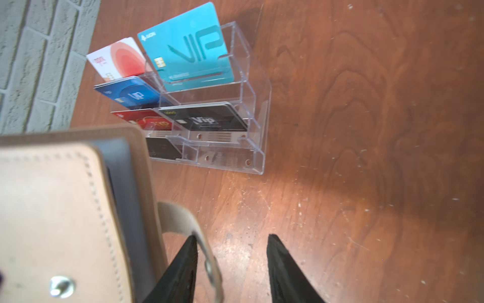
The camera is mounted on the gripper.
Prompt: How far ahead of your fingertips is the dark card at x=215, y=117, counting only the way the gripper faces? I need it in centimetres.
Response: The dark card at x=215, y=117 is 10.3cm ahead.

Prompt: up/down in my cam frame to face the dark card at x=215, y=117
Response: Needs to go up.

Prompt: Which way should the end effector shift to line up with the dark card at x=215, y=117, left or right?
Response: left

